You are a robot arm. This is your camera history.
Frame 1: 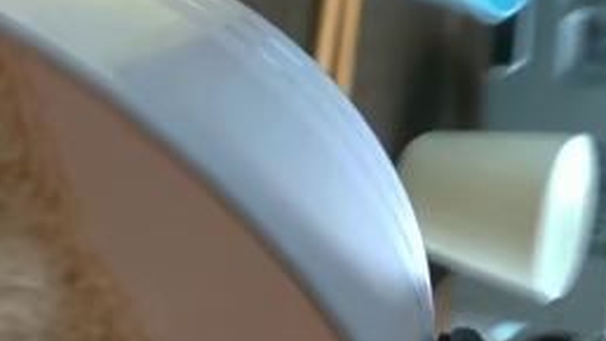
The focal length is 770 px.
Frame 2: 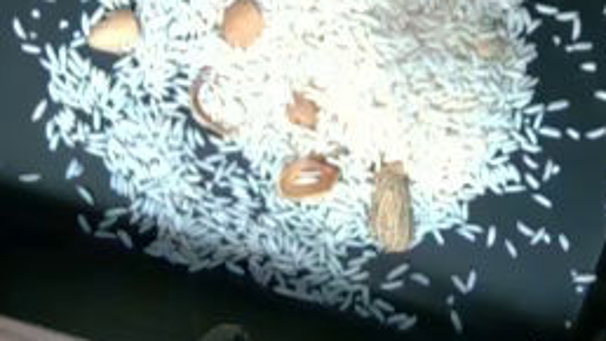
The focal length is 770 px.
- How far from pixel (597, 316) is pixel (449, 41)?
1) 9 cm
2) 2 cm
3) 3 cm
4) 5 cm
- 1
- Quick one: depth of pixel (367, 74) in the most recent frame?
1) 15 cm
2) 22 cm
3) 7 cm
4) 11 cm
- 2
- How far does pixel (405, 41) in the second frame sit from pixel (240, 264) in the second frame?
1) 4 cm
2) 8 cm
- 2
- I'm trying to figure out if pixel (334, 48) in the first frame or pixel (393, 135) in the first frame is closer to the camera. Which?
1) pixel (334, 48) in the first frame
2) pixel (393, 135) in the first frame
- 1
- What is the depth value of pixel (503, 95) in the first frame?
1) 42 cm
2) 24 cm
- 1
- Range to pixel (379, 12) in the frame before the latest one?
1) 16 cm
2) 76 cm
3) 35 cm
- 3
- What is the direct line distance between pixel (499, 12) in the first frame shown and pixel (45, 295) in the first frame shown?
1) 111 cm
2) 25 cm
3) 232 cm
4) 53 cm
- 2
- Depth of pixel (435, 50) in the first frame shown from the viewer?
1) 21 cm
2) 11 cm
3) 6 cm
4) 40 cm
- 4
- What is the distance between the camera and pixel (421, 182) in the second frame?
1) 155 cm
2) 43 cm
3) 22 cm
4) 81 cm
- 3
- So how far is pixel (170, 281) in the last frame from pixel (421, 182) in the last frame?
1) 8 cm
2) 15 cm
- 1
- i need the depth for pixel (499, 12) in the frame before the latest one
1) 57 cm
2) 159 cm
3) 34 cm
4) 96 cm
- 3
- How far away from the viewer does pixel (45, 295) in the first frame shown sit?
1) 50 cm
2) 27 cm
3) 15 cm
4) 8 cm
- 3
